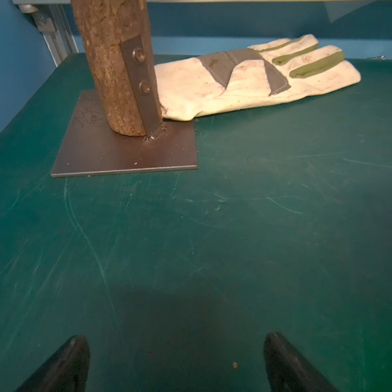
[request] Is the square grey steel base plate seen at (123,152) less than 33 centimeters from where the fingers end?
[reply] Yes
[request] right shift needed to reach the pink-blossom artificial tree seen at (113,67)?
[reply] No
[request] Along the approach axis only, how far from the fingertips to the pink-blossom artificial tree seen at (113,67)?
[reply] 5.6 inches
